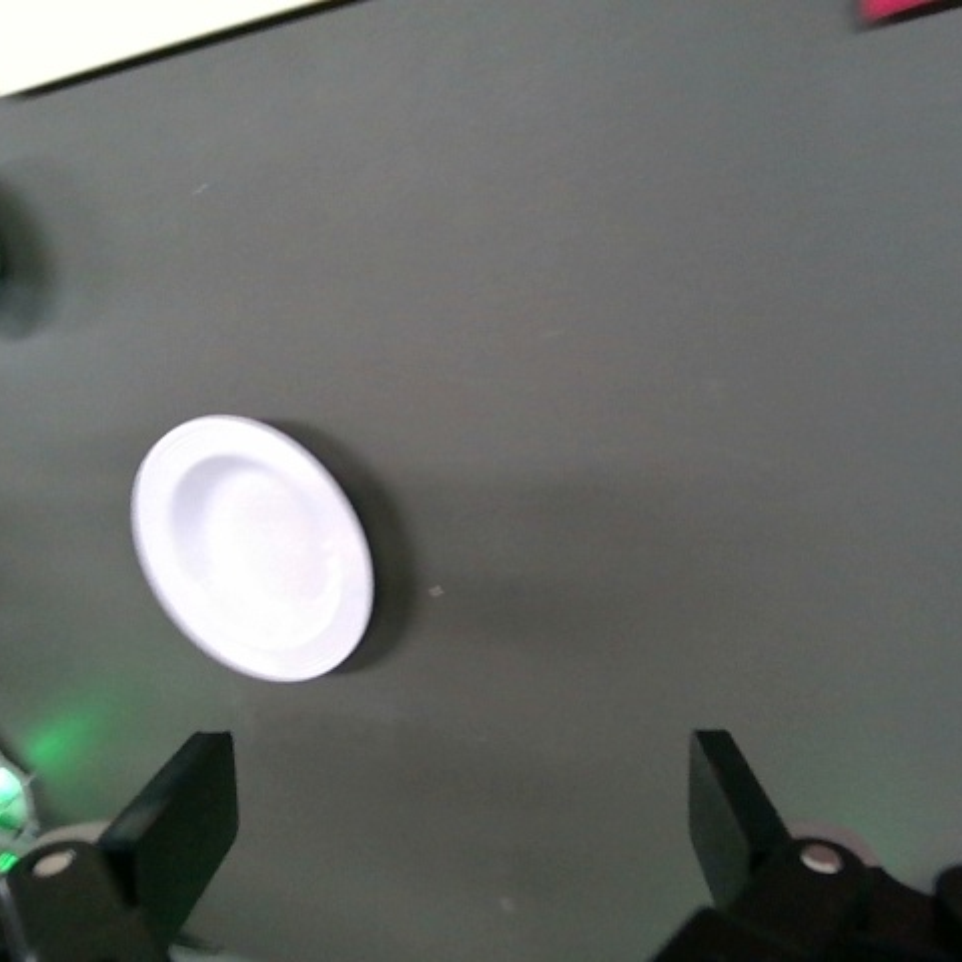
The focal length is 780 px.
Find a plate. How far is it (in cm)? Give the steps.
Position in the image: (249, 540)
Opposite edges: (152, 448), (352, 648)
Apparent size = √((352 − 152)² + (648 − 448)²) = 283 px
Physical size ≈ 21.8 cm
Depth = focal length × physical size / apparent size = 780 × 21.8 / 283 = 60.1 cm
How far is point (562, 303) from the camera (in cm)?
47.8
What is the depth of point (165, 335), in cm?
60.2
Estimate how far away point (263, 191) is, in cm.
52.9
